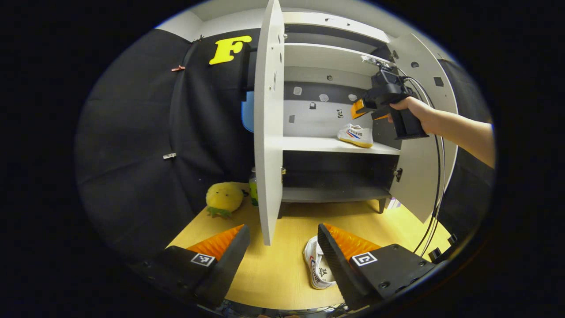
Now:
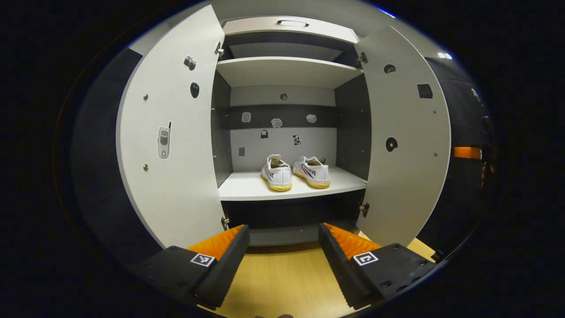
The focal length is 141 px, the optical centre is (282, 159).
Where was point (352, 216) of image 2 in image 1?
[385, 184]
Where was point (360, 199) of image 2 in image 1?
[394, 165]
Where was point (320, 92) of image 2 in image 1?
[360, 77]
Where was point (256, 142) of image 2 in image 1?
[305, 112]
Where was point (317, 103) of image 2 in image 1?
[357, 86]
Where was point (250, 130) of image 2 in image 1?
[301, 101]
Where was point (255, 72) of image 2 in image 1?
[309, 54]
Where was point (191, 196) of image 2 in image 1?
[275, 134]
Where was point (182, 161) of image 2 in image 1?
[276, 103]
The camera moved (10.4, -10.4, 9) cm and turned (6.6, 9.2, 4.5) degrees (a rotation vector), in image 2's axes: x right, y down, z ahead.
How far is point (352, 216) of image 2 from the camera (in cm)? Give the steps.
In image 1: (385, 184)
Lens distortion: too large to triangulate
Estimated depth ≈ 45.1 cm
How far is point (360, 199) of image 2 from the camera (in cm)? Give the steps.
In image 1: (394, 165)
Lens distortion: too large to triangulate
Estimated depth ≈ 41.2 cm
